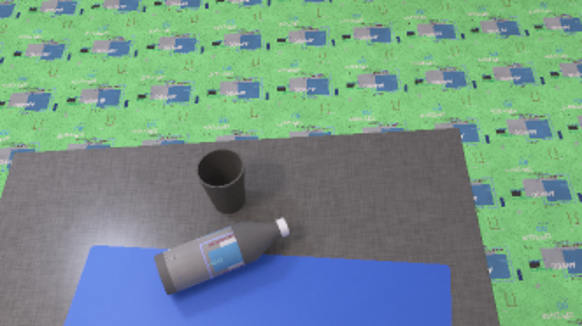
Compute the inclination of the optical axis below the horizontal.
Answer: 54°
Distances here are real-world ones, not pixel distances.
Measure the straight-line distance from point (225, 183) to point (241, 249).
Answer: 16.6cm
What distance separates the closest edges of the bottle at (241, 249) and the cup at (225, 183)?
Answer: 4.4cm
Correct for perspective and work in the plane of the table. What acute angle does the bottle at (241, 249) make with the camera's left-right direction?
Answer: 21°
